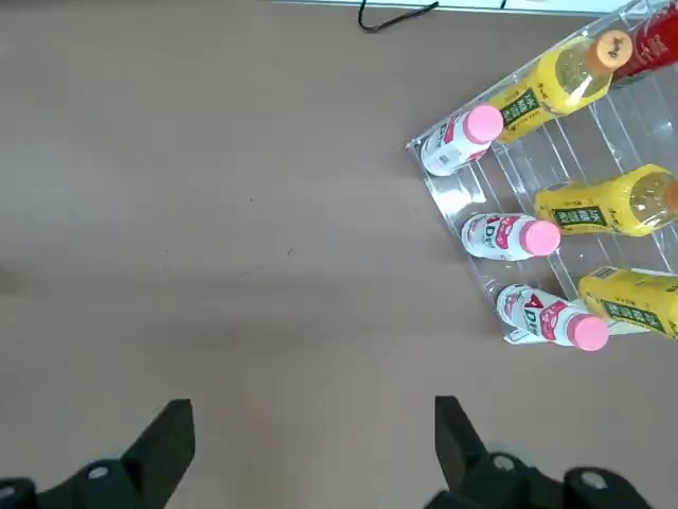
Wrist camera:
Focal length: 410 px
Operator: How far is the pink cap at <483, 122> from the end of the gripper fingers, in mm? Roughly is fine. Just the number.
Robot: 380
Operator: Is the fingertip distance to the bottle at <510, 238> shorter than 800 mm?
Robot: Yes
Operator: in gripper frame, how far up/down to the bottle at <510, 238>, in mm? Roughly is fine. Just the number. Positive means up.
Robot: 38
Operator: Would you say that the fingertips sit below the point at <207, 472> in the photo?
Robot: No
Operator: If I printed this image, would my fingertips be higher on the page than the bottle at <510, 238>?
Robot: No
